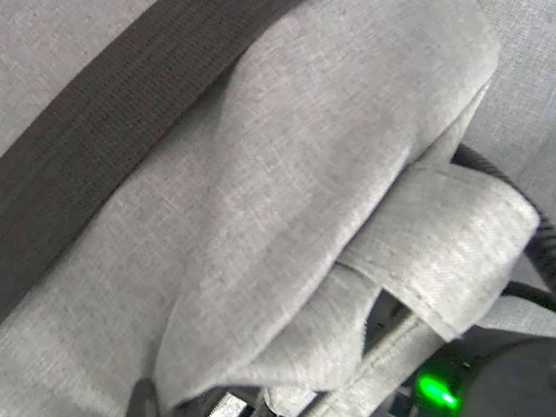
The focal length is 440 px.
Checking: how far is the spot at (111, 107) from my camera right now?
107 millimetres
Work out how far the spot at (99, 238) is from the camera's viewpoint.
106 millimetres
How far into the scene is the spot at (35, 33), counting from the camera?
110 millimetres
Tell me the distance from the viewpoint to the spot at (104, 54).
110 millimetres
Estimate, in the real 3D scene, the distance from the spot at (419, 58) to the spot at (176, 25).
60 millimetres
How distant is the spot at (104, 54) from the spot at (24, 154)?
33 millimetres
